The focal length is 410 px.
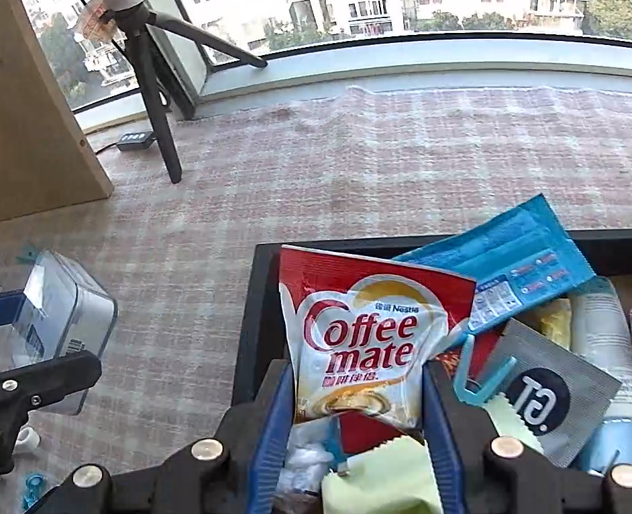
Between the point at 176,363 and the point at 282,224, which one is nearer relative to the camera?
the point at 176,363

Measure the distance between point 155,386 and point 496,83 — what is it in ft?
1.429

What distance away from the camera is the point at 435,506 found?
0.492 ft

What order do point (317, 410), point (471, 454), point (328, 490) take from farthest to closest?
point (328, 490) > point (317, 410) > point (471, 454)

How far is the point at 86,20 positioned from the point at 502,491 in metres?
0.423

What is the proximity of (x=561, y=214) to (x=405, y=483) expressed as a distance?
241mm

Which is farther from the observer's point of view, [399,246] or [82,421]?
[82,421]

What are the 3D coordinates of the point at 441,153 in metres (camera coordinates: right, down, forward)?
(0.110, -0.093, 0.349)

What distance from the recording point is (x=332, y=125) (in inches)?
15.41

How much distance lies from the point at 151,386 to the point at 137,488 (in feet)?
0.870

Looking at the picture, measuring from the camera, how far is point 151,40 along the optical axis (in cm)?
34.8

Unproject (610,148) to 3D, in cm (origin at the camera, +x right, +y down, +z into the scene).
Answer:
(27.2, -10.4, 30.7)

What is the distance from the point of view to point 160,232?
0.387 m

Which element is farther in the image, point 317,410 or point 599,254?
point 599,254

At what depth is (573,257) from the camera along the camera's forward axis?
0.220 metres

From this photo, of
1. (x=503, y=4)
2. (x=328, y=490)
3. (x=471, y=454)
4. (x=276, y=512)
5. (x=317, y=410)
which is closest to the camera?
(x=471, y=454)

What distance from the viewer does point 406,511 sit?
0.158 metres

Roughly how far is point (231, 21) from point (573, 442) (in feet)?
1.661

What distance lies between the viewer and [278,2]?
1.308 feet

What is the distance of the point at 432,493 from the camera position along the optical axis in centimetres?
15.4

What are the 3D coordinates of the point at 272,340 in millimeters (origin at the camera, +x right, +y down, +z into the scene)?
(-29, 55, 268)

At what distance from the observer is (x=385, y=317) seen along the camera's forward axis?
0.120m

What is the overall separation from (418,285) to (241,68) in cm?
43.4
